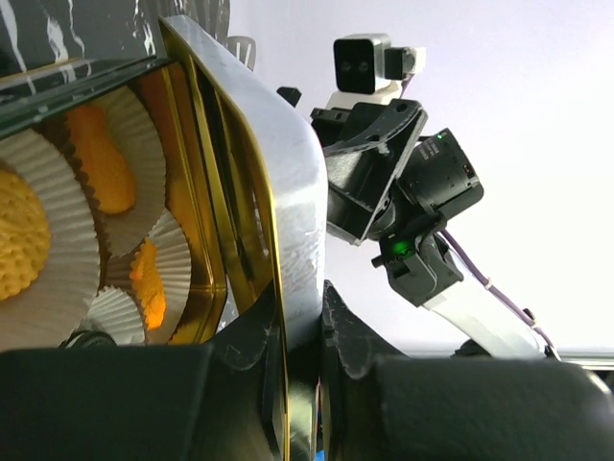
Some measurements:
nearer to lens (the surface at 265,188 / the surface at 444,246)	the surface at 265,188
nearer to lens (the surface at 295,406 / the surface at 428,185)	the surface at 295,406
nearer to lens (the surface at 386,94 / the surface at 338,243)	the surface at 386,94
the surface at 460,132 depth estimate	609 mm
